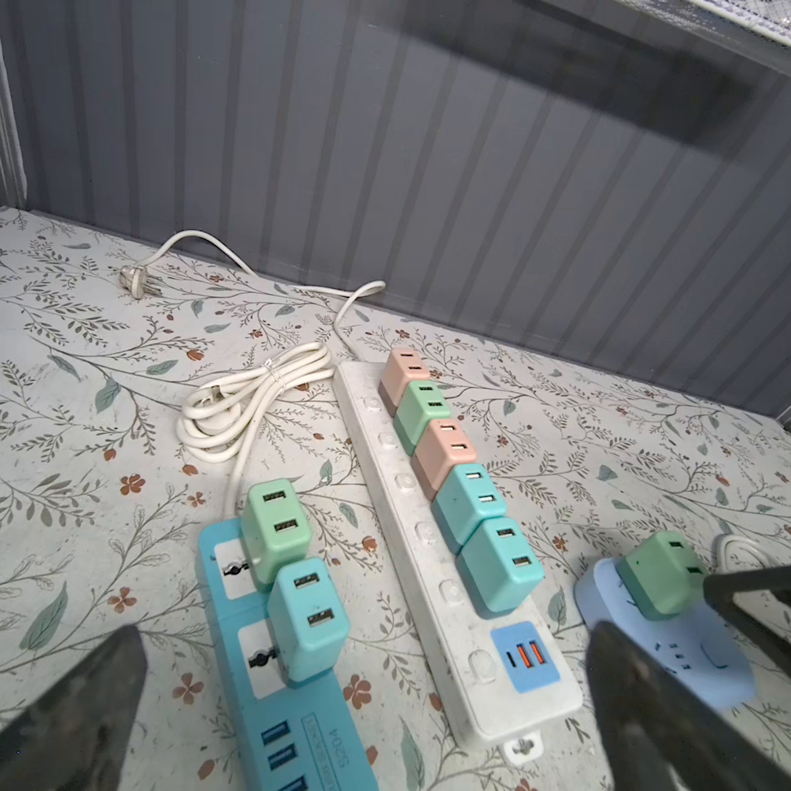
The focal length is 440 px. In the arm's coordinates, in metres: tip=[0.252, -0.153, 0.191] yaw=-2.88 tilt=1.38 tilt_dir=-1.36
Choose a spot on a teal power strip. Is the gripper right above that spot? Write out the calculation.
Teal power strip: pixel (292, 726)
Spot straight below the gripper: below the picture
Offset right in the picture: about 0.008 m
Offset up in the picture: about 0.033 m
Picture right, in the arm's axes = (cos(yaw), sin(yaw)) = (cos(-2.88), sin(-2.88)) = (-0.966, -0.259)
Picture up, in the arm's axes = (-sin(yaw), cos(yaw)) = (0.259, -0.966)
Move = offset right * picture right + offset up * picture up = 0.008 * (-0.966, -0.259) + 0.033 * (0.259, -0.966) = (0.001, -0.034) m
Target = tip + move = (0.252, -0.153) + (0.001, -0.034) = (0.253, -0.187) m
Length of the move = sqrt(0.001^2 + (-0.034)^2) = 0.034 m
Lined up (within 0.02 m)? 0.034 >= 0.02, so no
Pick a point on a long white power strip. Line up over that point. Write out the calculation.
Long white power strip: pixel (450, 617)
Spot straight below the gripper: below the picture
Offset right in the picture: about 0.100 m
Offset up in the picture: about 0.093 m
Picture right, in the arm's axes = (cos(yaw), sin(yaw)) = (cos(-2.88), sin(-2.88)) = (-0.966, -0.259)
Picture up, in the arm's axes = (-sin(yaw), cos(yaw)) = (0.259, -0.966)
Move = offset right * picture right + offset up * picture up = 0.100 * (-0.966, -0.259) + 0.093 * (0.259, -0.966) = (-0.073, -0.116) m
Target = tip + move = (0.252, -0.153) + (-0.073, -0.116) = (0.179, -0.269) m
Length of the move = sqrt((-0.073)^2 + (-0.116)^2) = 0.137 m
Lined up to begin with (within 0.02 m)? 0.137 >= 0.02, so no
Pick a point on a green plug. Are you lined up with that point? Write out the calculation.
Green plug: pixel (275, 528)
Spot straight below the gripper: below the picture
Offset right in the picture: about -0.016 m
Offset up in the picture: about 0.102 m
Picture right, in the arm's axes = (cos(yaw), sin(yaw)) = (cos(-2.88), sin(-2.88)) = (-0.966, -0.259)
Picture up, in the arm's axes = (-sin(yaw), cos(yaw)) = (0.259, -0.966)
Move = offset right * picture right + offset up * picture up = -0.016 * (-0.966, -0.259) + 0.102 * (0.259, -0.966) = (0.042, -0.094) m
Target = tip + move = (0.252, -0.153) + (0.042, -0.094) = (0.294, -0.247) m
Length of the move = sqrt(0.042^2 + (-0.094)^2) = 0.103 m
Lined up (within 0.02 m)? 0.103 >= 0.02, so no
